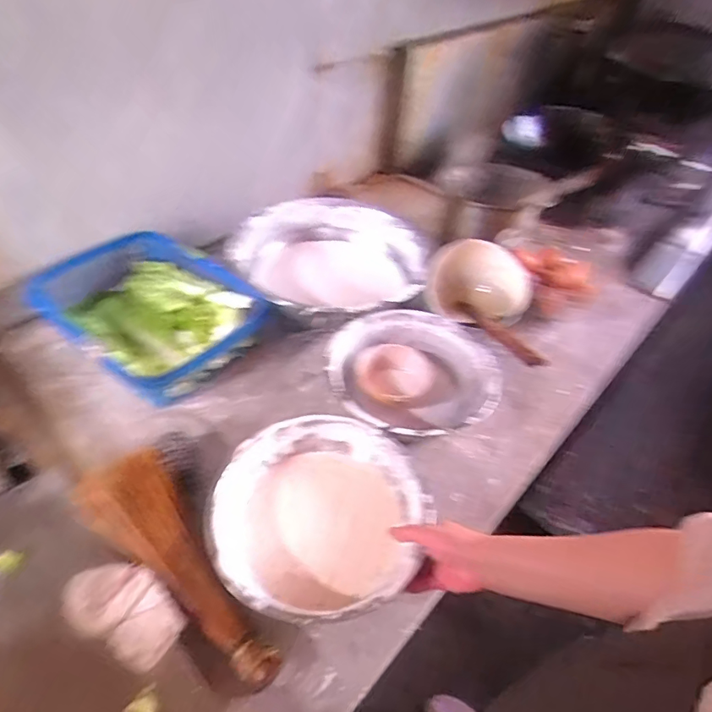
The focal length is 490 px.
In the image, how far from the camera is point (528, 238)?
1030 mm

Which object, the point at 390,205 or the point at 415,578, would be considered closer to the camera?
the point at 415,578

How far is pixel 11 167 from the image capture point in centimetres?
70.8

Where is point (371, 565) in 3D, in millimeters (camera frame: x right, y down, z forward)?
(18, 246, 575)

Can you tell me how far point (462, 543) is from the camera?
51.6cm

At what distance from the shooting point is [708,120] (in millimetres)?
1508

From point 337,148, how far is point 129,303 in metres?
0.649

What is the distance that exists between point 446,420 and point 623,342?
44.0 cm

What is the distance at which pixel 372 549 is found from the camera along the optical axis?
593 mm

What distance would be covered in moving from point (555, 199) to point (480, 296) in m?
0.327

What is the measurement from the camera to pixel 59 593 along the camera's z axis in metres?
0.502

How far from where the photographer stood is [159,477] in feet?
1.989

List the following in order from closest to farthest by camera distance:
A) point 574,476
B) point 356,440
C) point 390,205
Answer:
point 356,440 → point 390,205 → point 574,476

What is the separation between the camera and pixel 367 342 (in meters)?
0.821

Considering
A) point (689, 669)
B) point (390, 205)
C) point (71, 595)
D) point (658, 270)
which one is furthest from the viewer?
point (390, 205)

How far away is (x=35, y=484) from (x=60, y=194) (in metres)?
0.445

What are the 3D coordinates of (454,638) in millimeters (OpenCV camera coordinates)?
(232, 667, 1156)

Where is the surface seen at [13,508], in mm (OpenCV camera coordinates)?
(-404, 180, 578)

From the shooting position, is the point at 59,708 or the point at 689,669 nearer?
the point at 689,669

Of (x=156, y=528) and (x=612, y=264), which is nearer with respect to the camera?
(x=156, y=528)

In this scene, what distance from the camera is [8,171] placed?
709mm

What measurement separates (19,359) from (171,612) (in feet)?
1.739

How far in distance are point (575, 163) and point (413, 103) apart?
2.041 feet
